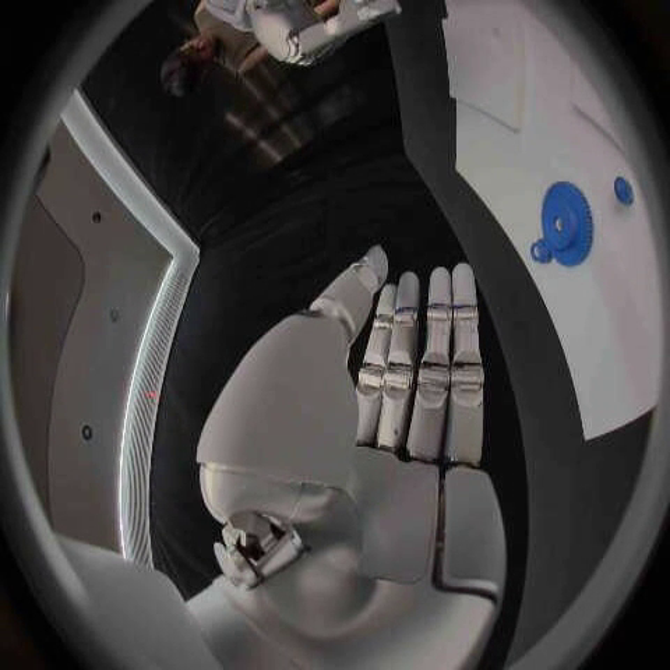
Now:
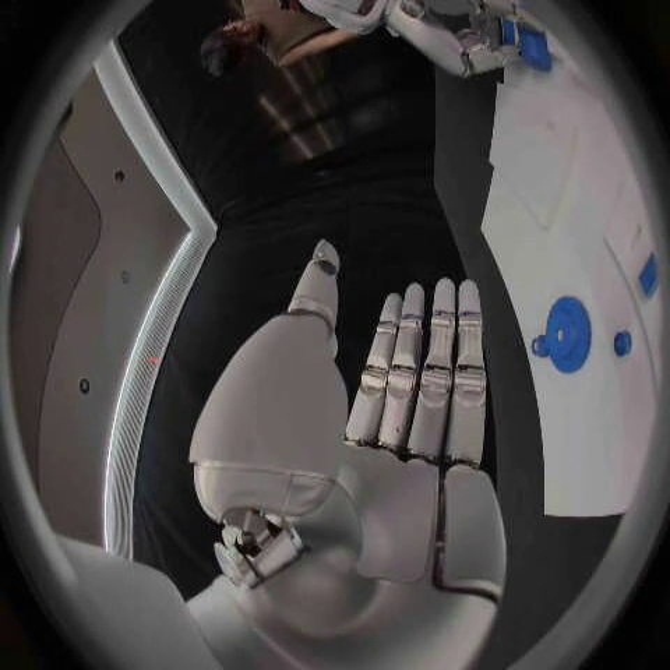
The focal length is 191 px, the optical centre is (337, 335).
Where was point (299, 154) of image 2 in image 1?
[268, 159]
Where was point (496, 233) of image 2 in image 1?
[470, 164]
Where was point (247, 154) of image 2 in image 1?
[219, 169]
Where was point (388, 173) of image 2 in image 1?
[361, 158]
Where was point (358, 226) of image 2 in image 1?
[336, 215]
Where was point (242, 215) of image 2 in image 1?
[222, 232]
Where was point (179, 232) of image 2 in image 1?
[162, 261]
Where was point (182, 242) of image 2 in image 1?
[166, 270]
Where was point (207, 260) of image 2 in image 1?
[193, 283]
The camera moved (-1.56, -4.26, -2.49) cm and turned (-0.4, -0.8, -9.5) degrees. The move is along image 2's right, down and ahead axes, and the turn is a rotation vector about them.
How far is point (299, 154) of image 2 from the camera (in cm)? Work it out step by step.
In image 1: (268, 159)
Lens distortion: too large to triangulate
Estimated depth ≈ 102.1 cm
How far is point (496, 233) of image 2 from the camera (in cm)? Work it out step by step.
In image 1: (470, 164)
Lens distortion: too large to triangulate
Estimated depth ≈ 22.9 cm
